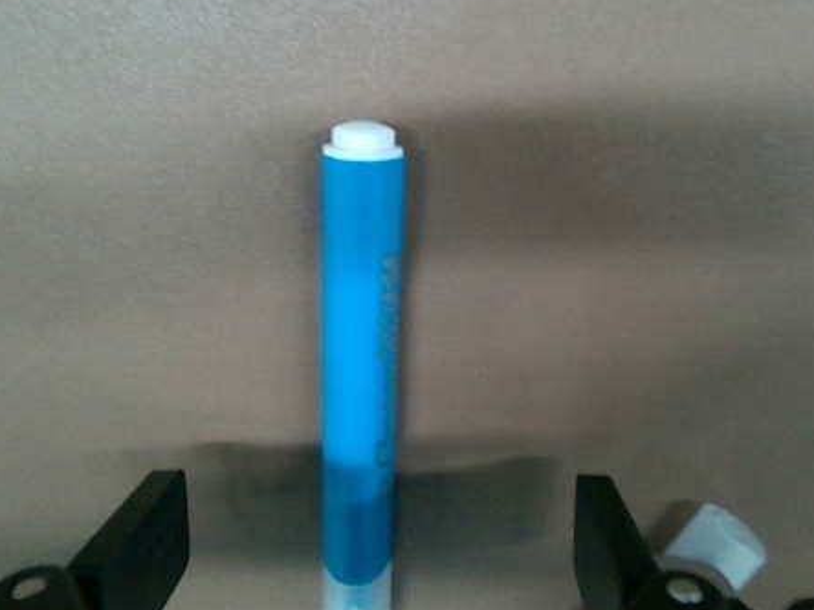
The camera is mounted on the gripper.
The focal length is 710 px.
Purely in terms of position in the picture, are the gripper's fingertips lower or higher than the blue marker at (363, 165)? lower
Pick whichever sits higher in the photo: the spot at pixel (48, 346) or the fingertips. the spot at pixel (48, 346)
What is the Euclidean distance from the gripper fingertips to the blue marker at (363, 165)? 79 millimetres
